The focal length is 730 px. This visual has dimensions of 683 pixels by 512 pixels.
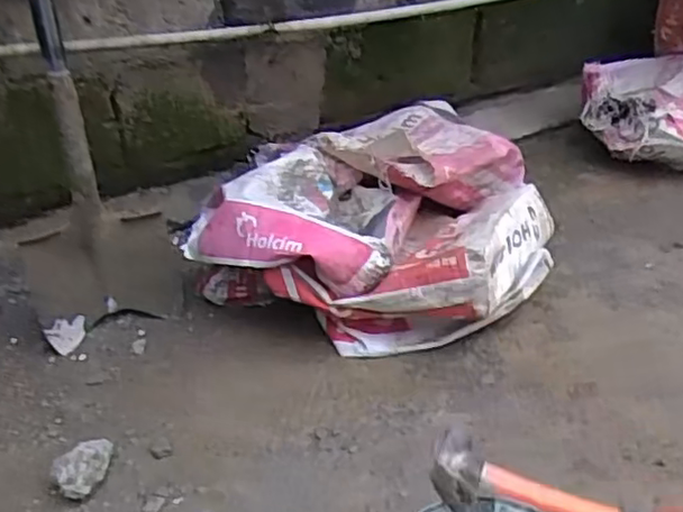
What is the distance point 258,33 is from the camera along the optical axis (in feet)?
4.48

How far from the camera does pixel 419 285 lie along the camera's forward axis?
1.02 m

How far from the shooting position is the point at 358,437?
36.89 inches

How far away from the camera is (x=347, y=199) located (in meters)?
1.27

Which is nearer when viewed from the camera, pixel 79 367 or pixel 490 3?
pixel 79 367

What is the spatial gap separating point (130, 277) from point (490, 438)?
62.2 centimetres

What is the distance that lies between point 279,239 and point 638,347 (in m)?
0.55

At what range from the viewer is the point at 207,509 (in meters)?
0.85

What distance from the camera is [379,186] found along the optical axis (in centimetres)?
125.1

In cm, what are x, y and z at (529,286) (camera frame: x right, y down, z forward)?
(28.6, 4.7, 110.3)

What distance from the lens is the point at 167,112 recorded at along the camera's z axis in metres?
1.39

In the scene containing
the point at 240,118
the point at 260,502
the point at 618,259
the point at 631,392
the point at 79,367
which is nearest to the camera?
the point at 260,502

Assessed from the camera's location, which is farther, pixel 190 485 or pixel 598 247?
pixel 598 247

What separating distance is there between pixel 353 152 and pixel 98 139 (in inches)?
19.12

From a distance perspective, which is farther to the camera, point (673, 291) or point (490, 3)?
point (490, 3)

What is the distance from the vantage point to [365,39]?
1520mm

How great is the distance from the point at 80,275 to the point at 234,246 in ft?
0.87

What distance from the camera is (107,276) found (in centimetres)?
116.0

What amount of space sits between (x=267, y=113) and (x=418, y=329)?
2.114 feet

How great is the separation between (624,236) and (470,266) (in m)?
0.46

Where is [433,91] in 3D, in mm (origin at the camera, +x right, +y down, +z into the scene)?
(217, -390, 1721)

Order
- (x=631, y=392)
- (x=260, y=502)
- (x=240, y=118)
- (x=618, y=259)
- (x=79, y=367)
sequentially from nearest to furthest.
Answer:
(x=260, y=502) → (x=631, y=392) → (x=79, y=367) → (x=618, y=259) → (x=240, y=118)

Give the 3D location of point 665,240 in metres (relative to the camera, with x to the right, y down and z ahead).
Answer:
(0.578, -0.027, 1.294)
